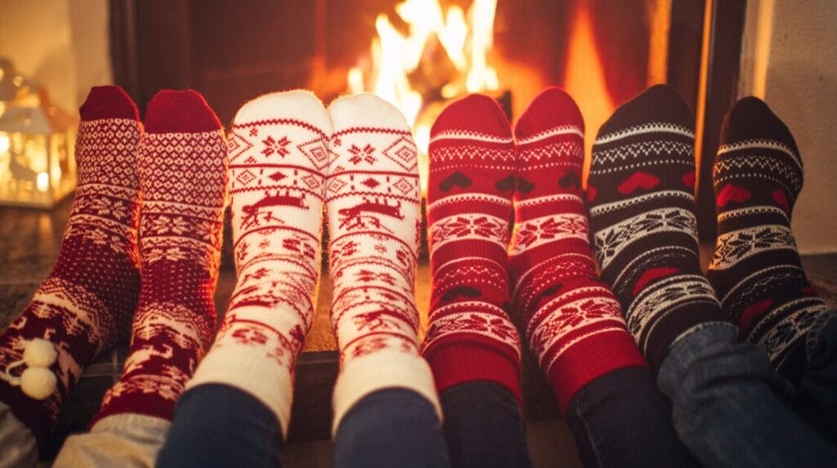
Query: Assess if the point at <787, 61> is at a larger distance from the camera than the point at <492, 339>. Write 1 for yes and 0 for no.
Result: 1
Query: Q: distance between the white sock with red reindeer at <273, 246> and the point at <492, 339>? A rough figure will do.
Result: ~23 centimeters
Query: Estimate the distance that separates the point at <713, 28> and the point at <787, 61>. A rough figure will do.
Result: Around 10 centimeters.
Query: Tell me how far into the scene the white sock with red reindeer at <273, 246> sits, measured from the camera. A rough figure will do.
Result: It's about 99 centimeters away.
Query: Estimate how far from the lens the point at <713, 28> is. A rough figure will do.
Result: That's 114 centimeters.
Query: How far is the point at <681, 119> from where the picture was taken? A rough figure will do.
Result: Looks like 112 centimeters.
